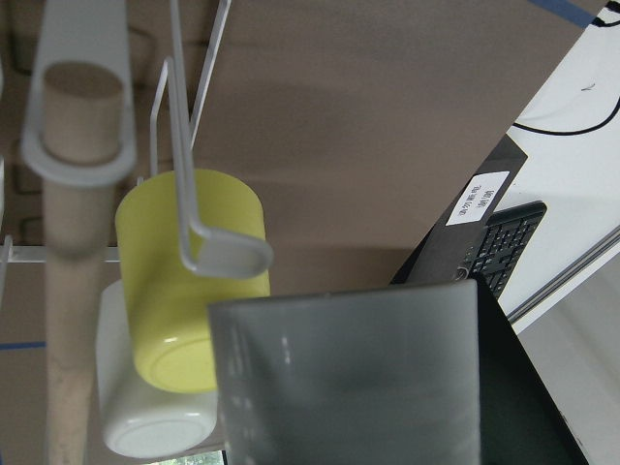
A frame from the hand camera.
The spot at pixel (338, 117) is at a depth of 0.317 m.
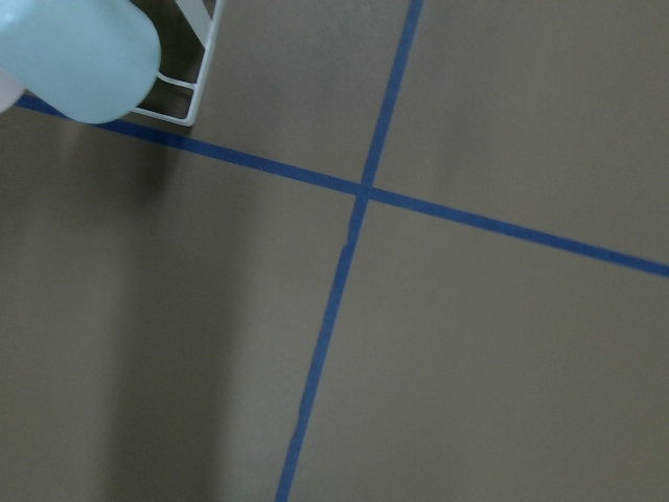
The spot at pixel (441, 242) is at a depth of 0.378 m.
